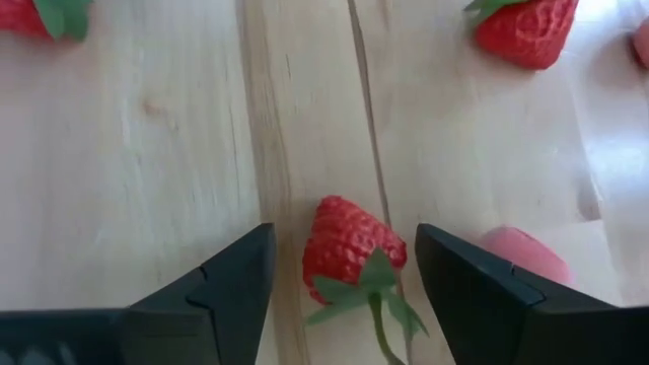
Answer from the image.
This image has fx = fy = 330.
Which way should the wrist camera pan, left or right, to push the pink fruit at x=508, y=242 out of the image soonest?
Left.

Suppose you stand behind the camera facing the same way. Which shoulder, left or right, is the pink fruit at x=508, y=242 closer to?
Right.

